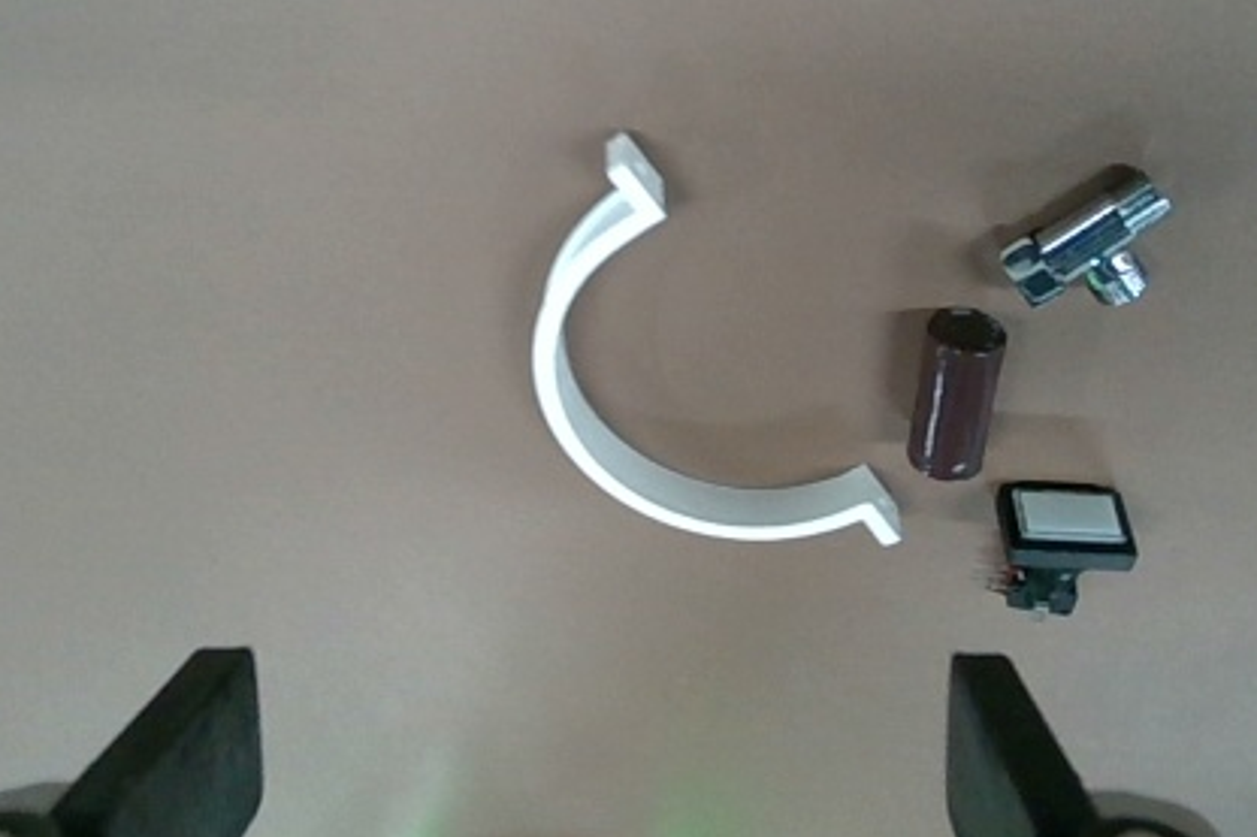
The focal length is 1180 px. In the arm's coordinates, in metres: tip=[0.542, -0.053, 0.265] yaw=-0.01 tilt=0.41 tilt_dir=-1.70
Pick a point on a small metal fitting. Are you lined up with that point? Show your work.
Small metal fitting: pixel (1086, 240)
Where the gripper would land: (685, 85)
Gap right in the picture ~ 0.140 m
Gap up in the picture ~ -0.051 m
Picture right, in the arm's axes = (cos(yaw), sin(yaw)) = (cos(-0.01), sin(-0.01)) = (1.000, -0.010)
Picture up, in the arm's axes = (-sin(yaw), cos(yaw)) = (0.010, 1.000)
Move = gap right * picture right + gap up * picture up = 0.140 * (1.000, -0.010) + (-0.051) * (0.010, 1.000) = (0.139, -0.052) m
Target = tip + move = (0.542, -0.053) + (0.139, -0.052) = (0.681, -0.105) m
Distance to move = sqrt(0.139**2 + (-0.052)**2) = 0.148 m
Lined up (within 0.02 m)? 0.148 >= 0.02, so no
